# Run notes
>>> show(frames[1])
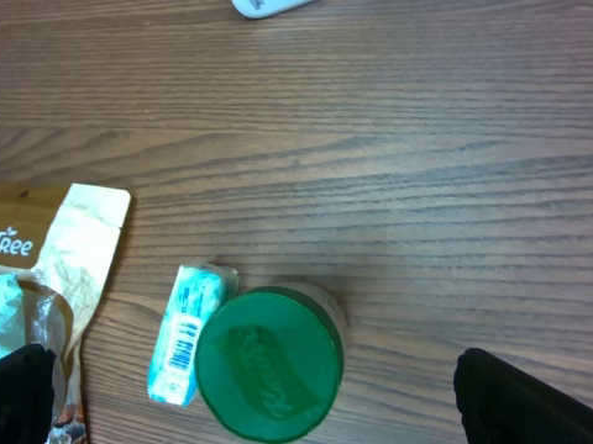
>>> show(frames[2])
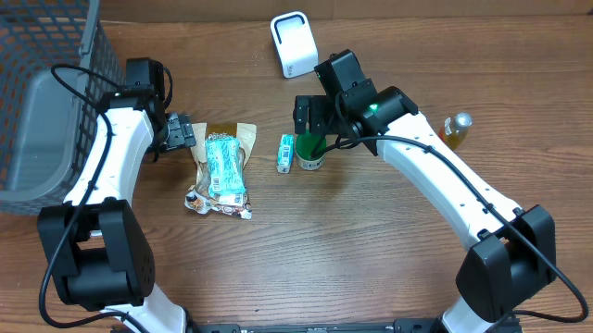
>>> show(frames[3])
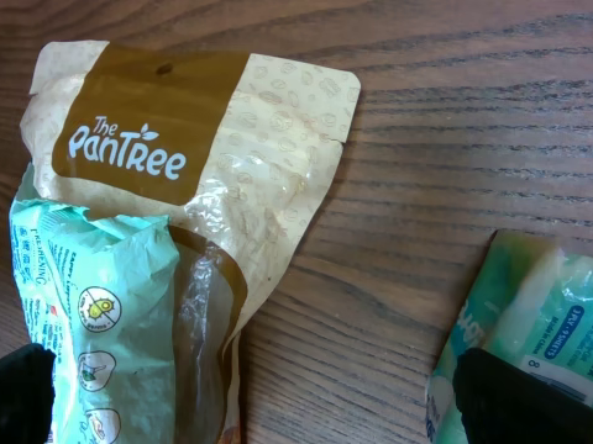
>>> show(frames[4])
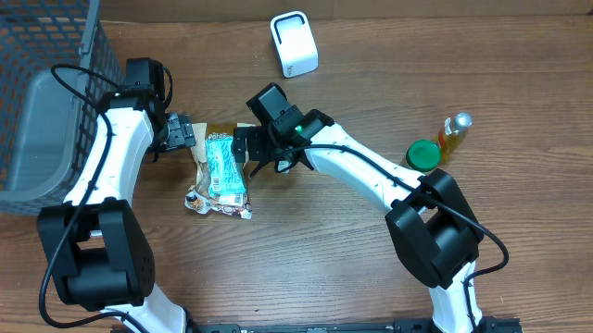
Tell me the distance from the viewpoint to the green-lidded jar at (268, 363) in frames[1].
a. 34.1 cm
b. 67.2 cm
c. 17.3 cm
c.
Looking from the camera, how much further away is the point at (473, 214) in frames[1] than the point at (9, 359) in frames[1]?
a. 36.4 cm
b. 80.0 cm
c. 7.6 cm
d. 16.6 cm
d.
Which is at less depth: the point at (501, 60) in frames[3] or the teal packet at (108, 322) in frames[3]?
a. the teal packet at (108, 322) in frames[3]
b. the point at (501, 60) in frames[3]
a.
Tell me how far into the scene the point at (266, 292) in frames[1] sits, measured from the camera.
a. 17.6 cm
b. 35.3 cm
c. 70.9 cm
a.
